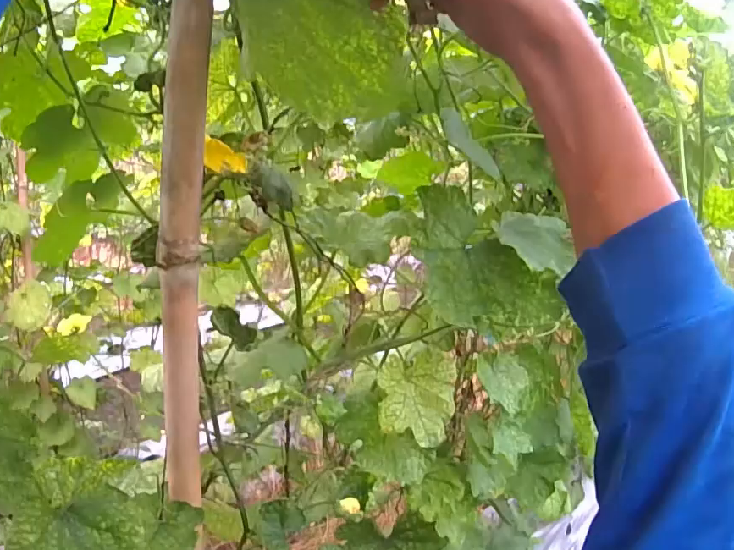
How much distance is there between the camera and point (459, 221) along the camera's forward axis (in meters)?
0.60

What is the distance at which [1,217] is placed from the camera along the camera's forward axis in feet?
4.13

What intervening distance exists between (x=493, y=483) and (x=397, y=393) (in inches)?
12.55

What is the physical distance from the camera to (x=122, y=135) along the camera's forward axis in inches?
17.18

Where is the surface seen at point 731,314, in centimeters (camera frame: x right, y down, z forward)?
(14.5, 1.5, 16.7)

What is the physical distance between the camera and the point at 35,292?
1.36 m

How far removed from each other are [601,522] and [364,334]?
592mm

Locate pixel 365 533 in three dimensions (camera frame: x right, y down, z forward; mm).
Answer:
(9, 411, 756)

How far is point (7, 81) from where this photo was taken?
0.36 m

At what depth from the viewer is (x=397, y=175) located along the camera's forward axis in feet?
3.29

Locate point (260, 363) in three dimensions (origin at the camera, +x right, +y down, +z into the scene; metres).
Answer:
(-0.113, 0.096, 0.545)

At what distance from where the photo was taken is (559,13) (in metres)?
0.19

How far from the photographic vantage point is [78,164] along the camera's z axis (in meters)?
0.42

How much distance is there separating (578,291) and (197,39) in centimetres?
28.9

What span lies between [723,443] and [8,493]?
0.41 metres

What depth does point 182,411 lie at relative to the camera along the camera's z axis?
417mm

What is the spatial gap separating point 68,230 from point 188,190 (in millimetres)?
185
